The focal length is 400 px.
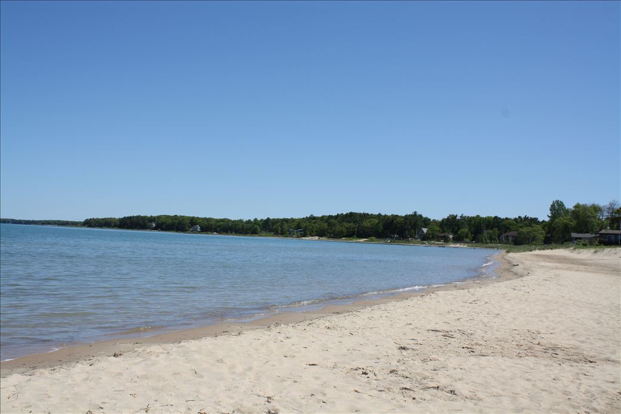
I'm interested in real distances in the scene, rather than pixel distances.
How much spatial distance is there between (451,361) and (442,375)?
785 mm

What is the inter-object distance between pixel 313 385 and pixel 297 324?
453cm

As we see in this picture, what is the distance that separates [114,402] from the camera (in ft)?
15.4

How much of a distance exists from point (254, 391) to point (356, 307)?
27.5ft

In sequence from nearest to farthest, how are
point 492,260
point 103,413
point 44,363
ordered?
point 103,413 → point 44,363 → point 492,260

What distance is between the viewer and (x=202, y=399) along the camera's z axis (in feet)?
15.5

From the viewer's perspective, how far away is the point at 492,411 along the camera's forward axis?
4297 millimetres

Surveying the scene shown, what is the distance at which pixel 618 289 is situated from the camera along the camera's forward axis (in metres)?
15.4

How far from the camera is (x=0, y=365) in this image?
6863 mm

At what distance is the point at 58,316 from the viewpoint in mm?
10617

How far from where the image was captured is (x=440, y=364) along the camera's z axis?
5996mm

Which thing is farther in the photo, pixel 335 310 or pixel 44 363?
pixel 335 310

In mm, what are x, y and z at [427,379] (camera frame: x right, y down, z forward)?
(1547, 2279, 5316)

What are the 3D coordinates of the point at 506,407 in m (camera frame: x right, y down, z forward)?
(2.16, 2.21, 4.41)

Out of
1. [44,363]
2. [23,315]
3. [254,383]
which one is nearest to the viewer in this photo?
[254,383]

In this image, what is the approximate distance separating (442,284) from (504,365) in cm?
1584

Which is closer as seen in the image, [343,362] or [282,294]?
[343,362]

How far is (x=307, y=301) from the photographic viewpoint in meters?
14.7

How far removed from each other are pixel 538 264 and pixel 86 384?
35.8 m

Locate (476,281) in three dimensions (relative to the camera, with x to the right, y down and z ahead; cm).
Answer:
(910, 410, 2203)

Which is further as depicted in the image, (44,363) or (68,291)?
(68,291)

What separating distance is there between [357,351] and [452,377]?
1830 mm

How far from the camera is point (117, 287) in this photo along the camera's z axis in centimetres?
1619
